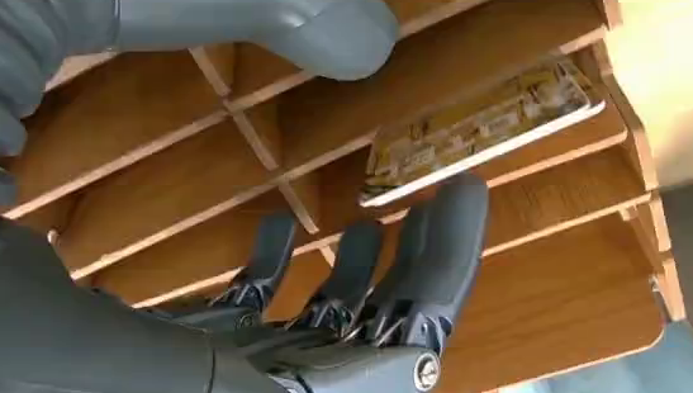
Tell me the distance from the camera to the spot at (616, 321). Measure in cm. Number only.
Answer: 19.0
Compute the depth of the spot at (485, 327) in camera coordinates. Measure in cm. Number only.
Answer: 21.3
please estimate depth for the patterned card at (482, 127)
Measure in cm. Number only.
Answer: 12.4
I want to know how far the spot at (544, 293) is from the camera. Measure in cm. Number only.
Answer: 20.9
